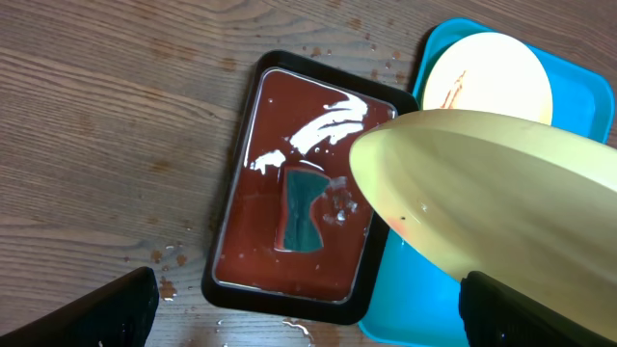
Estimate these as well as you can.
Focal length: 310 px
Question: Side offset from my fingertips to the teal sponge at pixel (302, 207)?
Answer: Left 0.8 centimeters

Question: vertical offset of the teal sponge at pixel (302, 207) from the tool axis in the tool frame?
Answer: Down 11.3 centimeters

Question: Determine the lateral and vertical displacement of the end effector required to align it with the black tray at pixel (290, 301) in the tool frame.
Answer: Left 2.3 centimeters; down 22.6 centimeters

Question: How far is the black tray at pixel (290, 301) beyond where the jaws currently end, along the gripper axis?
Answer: 19.6 centimeters

